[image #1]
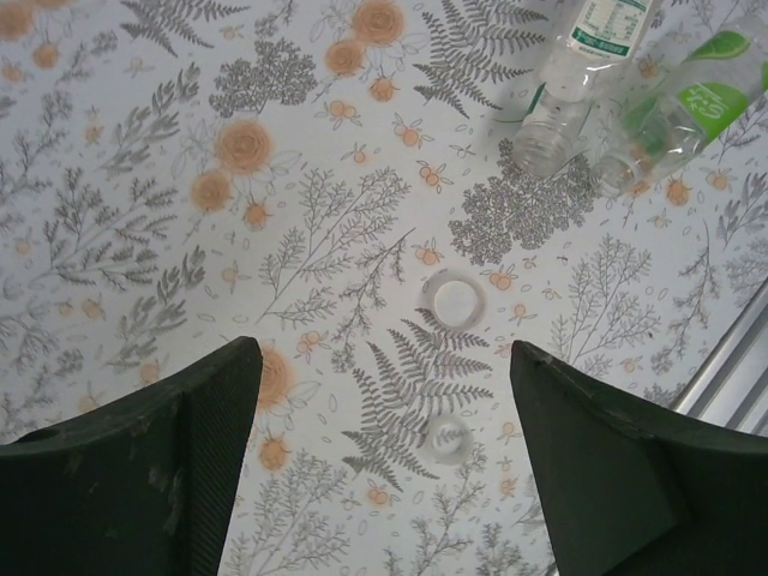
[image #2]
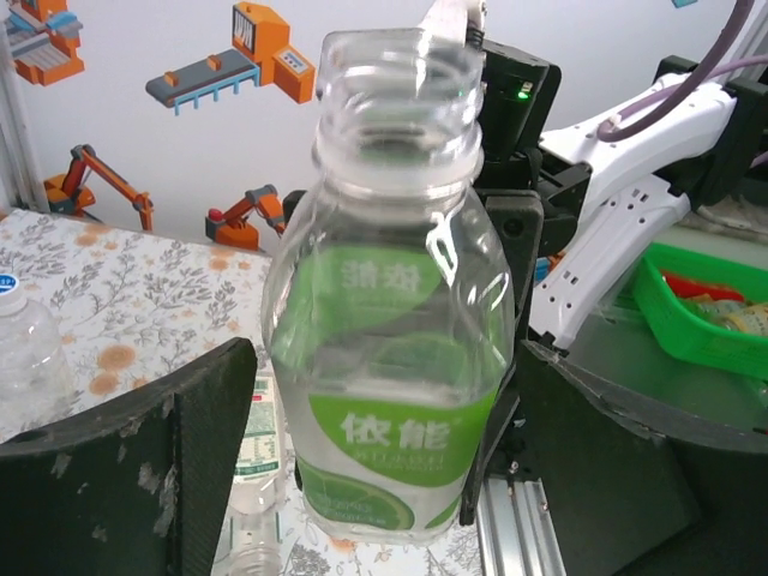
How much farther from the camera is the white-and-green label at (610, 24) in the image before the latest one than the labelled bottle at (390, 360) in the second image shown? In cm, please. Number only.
21.0
